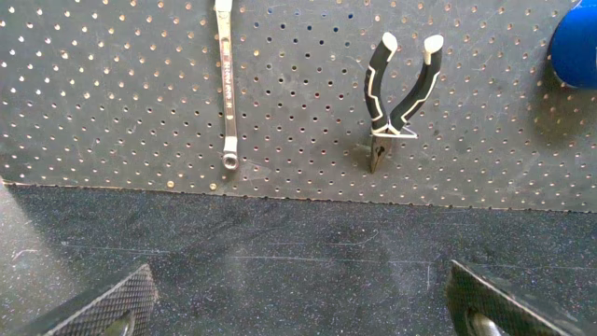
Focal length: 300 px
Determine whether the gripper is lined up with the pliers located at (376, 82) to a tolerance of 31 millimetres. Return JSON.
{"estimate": false}
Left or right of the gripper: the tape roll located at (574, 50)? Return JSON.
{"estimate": "right"}
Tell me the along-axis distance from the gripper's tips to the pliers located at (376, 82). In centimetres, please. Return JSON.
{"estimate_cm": 20.2}
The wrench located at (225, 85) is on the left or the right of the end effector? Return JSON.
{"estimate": "left"}
